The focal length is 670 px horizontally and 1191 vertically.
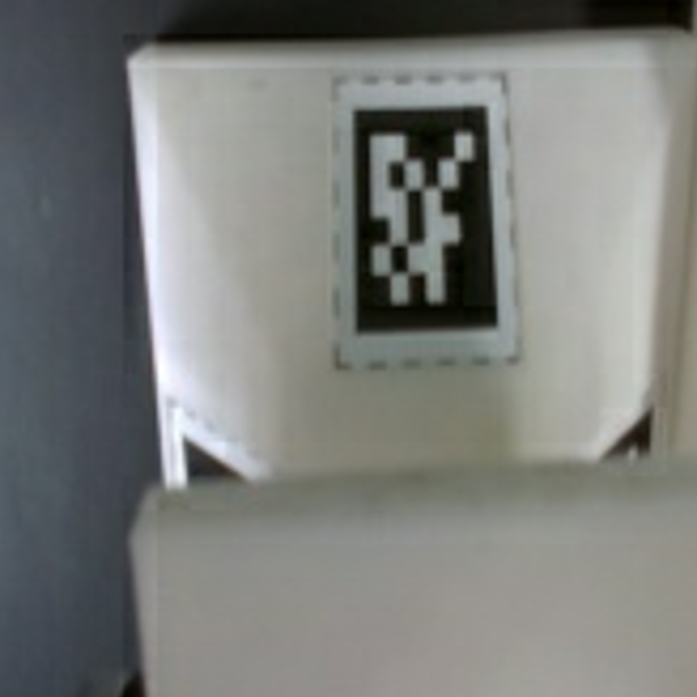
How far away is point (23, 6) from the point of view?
4.21 inches

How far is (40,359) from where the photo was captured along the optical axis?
0.12 m

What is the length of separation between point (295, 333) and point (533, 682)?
50 millimetres

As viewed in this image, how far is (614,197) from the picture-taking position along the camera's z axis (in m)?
0.10

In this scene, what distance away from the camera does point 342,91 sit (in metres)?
0.11

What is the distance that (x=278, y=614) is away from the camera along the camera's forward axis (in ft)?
0.23

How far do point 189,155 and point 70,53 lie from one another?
2.0cm

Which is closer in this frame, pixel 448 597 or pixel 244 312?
pixel 448 597

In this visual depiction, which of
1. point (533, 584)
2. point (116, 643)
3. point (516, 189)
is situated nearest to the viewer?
point (533, 584)

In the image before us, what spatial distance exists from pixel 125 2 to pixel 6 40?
0.02 meters

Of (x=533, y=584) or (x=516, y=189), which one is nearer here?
(x=533, y=584)

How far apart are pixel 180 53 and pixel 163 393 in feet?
0.10

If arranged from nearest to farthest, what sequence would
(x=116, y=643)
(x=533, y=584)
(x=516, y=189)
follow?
(x=533, y=584), (x=516, y=189), (x=116, y=643)

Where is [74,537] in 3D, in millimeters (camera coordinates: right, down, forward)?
(-49, 19, 125)

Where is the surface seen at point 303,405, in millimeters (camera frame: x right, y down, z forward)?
(-7, 5, 107)

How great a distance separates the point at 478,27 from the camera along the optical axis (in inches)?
4.16

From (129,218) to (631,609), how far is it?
0.08 metres

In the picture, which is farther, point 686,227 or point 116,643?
point 116,643

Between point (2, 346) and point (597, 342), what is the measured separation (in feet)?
0.32

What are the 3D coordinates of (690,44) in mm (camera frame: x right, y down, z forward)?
(53, -27, 101)

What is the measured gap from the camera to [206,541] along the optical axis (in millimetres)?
70

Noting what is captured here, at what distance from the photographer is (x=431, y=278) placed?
0.345 feet

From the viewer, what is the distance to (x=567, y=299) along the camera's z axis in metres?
0.10
